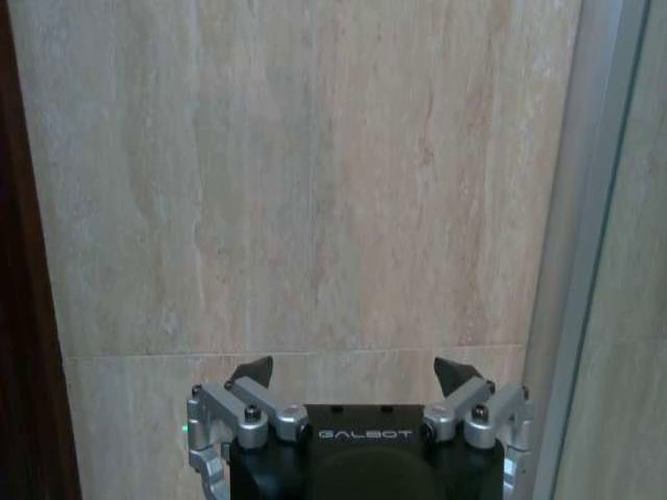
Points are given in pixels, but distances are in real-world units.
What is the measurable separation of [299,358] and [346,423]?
22.3 cm

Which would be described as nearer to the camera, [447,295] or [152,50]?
[152,50]

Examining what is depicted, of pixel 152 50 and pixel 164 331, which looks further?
pixel 164 331

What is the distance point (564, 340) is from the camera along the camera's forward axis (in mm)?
335

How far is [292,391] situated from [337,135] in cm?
20.0

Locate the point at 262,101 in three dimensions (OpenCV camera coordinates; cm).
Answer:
(-6.6, -10.1, 29.8)

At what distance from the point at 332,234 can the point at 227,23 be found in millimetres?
165

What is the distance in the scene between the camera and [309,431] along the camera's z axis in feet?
0.405

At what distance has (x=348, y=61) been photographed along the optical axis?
29.9 centimetres

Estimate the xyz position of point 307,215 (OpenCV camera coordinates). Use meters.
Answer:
(-0.028, -0.028, 0.321)

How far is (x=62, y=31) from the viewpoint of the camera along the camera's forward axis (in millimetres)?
272

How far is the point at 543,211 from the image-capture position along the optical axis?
1.133 feet

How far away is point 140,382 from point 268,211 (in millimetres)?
185

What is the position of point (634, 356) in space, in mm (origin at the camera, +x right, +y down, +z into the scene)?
(346, 90, 390)

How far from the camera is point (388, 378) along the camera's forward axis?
0.363m

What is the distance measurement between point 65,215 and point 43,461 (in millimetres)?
181

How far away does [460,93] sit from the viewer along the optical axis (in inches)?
12.39

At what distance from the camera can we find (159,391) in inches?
13.39

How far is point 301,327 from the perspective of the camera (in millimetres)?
342

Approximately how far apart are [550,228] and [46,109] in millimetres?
473
